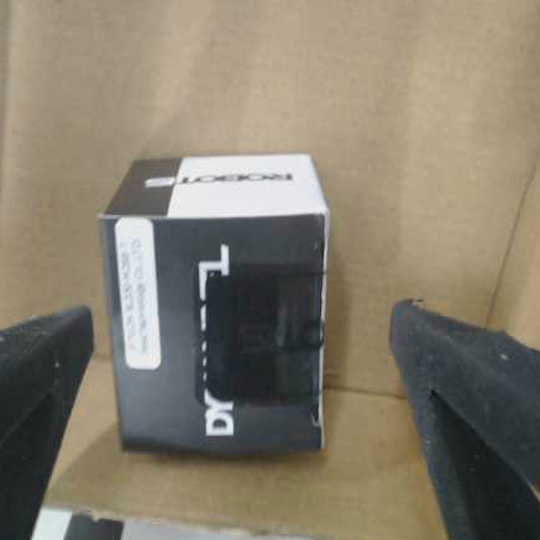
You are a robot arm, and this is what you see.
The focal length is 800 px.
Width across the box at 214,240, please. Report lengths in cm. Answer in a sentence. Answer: A gripper closing on the box at 214,240 needs an opening of about 4.6 cm.
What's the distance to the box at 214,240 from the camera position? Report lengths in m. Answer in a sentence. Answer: The box at 214,240 lies at roughly 0.164 m from the camera.
